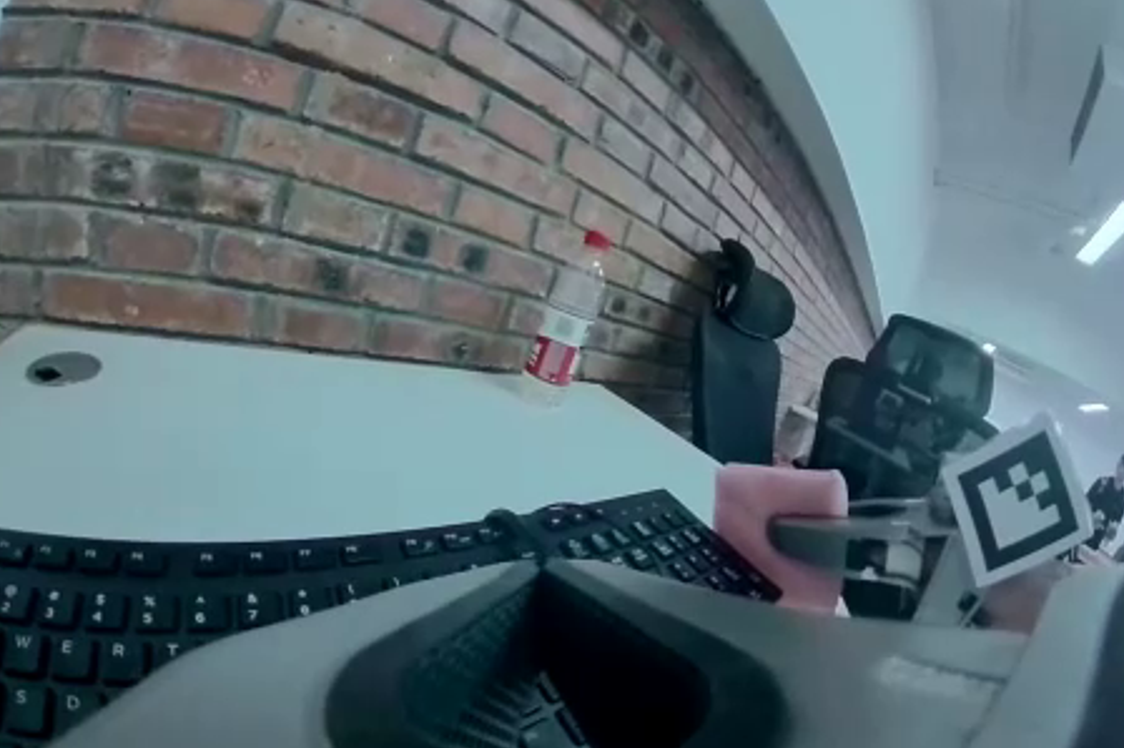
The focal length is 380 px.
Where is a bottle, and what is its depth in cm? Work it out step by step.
Position in the image: (578, 289)
Opposite edges: (540, 399), (599, 233)
Size in the image = √((599 − 540)² + (399 − 233)²) = 176 px
Real size ≈ 21.5 cm
Distance from the camera = focal length × real size ÷ size in the image = 380 × 21.5 ÷ 176 = 46.4 cm
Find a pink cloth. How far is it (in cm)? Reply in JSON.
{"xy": [751, 495], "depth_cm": 24.9}
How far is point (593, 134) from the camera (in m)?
0.48
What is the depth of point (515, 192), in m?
0.46
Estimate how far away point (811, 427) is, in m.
1.53
